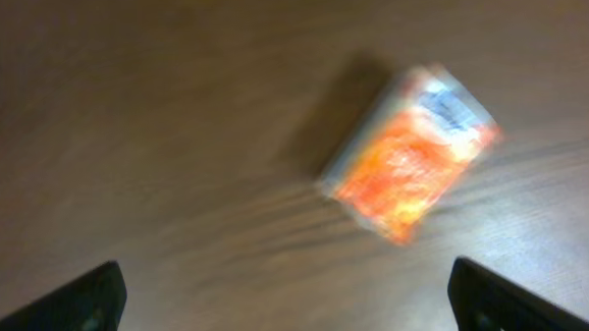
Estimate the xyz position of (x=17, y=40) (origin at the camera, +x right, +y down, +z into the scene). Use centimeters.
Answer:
(-12.8, -5.8, 14.9)

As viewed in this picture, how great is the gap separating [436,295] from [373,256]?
0.049 m

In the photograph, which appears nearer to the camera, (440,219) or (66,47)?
(66,47)

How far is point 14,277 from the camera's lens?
0.530 ft

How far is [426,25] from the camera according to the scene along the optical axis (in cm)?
17.6

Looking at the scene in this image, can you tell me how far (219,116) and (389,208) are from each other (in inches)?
3.75

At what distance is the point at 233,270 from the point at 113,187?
0.245 ft

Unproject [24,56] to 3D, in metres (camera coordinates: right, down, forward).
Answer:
(-0.126, -0.051, 0.150)

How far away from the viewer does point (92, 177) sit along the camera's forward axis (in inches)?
6.34

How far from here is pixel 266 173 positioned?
173 millimetres

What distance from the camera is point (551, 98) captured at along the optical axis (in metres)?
0.193

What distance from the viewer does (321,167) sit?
177 millimetres

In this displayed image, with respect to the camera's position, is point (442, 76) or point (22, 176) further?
point (442, 76)

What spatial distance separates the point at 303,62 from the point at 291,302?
0.428 feet

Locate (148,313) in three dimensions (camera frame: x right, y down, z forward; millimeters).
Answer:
(-77, 78, 173)

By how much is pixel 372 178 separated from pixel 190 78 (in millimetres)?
101

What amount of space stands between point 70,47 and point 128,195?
75 millimetres

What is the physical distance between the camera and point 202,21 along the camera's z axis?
0.160 m

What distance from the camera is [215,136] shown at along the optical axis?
16.7 cm

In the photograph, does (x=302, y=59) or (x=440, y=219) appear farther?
(x=440, y=219)

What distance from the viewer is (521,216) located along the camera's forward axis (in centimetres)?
19.9
